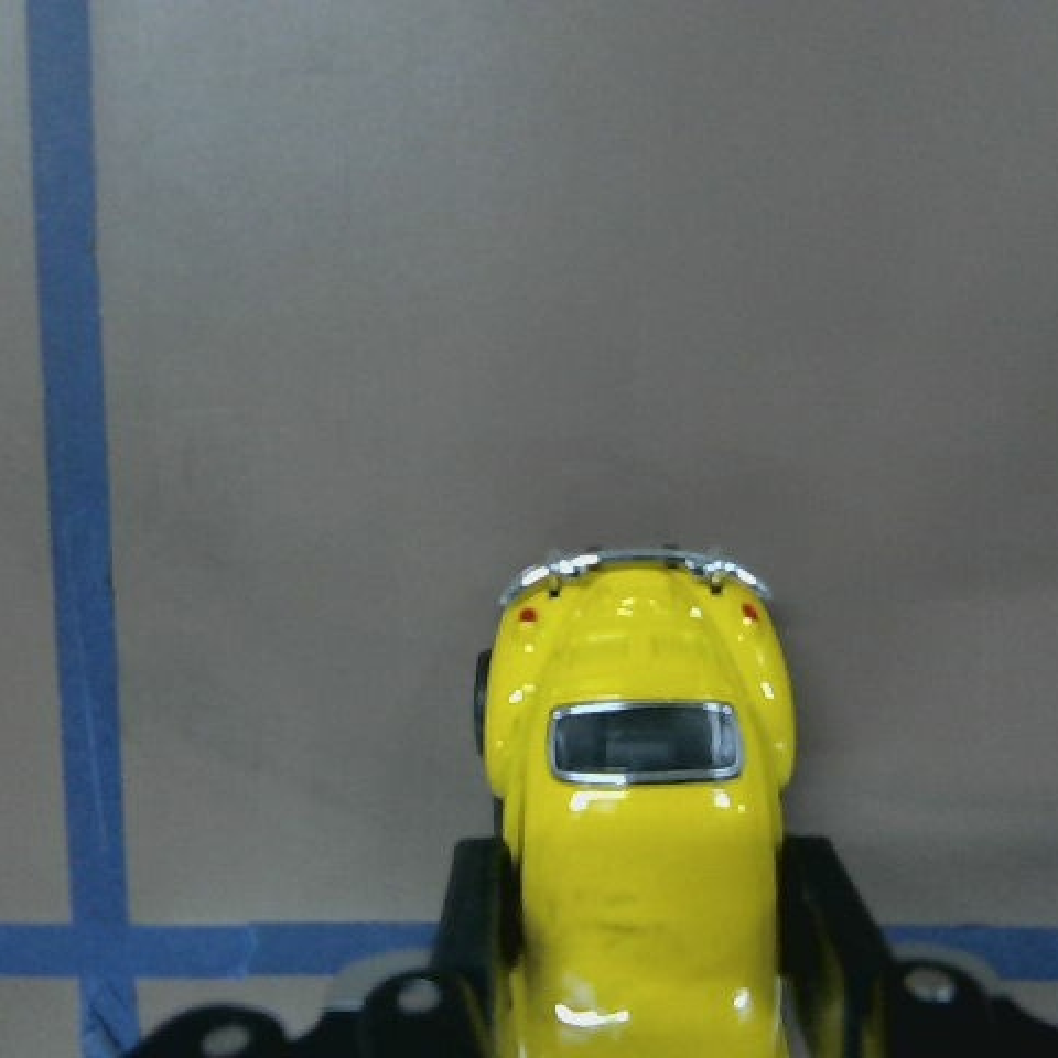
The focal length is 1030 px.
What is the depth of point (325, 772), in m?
0.177
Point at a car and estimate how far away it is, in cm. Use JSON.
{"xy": [633, 688], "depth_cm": 14.2}
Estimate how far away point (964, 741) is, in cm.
17.5
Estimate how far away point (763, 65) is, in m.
0.161
